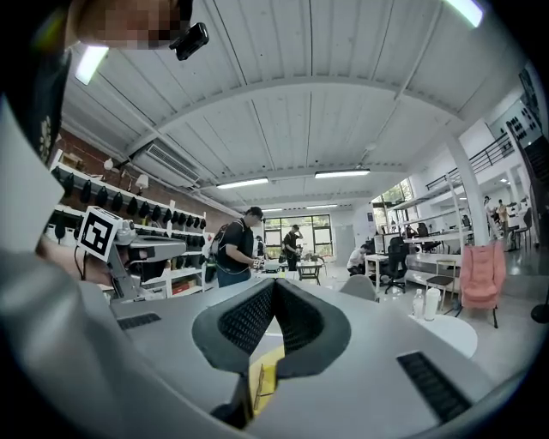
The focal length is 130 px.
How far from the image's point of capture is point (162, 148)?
1.76m

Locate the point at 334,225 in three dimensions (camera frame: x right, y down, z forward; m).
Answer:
(2.429, 0.429, 5.038)

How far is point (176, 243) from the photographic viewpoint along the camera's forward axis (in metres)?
0.21

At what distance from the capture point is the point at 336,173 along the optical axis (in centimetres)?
239.5

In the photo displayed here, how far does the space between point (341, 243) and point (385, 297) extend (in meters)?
3.17

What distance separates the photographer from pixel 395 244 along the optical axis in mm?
1961

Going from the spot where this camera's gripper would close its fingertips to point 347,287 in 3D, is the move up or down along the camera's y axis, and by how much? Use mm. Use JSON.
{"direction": "down", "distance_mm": 785}

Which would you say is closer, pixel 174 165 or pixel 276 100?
pixel 276 100

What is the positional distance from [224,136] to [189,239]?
2217mm

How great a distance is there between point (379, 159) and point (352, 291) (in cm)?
285.2

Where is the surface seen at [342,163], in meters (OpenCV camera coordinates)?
(1.557, -1.197, 2.668)

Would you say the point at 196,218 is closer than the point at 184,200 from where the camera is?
Yes

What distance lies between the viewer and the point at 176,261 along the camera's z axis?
2.21 metres

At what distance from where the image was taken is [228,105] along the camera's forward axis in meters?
1.19

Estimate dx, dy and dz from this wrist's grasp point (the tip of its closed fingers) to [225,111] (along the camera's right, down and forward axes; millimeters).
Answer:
(-664, -1468, 1311)

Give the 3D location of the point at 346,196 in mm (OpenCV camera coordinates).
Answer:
(2624, -680, 4349)

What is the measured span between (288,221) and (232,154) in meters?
3.35

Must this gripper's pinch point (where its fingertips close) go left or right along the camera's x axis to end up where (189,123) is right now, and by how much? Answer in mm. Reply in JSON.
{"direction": "left", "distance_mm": 1275}

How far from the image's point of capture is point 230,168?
2889mm

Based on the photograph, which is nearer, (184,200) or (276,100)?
(276,100)

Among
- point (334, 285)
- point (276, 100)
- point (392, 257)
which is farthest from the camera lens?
point (334, 285)

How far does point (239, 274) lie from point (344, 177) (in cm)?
349.8

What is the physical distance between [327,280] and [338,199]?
2.80 m

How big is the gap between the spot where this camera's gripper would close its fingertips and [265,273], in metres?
1.58

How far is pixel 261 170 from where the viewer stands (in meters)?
3.04

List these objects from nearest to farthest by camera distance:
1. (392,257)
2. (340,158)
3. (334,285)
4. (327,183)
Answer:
(392,257) → (340,158) → (334,285) → (327,183)

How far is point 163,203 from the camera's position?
2544mm
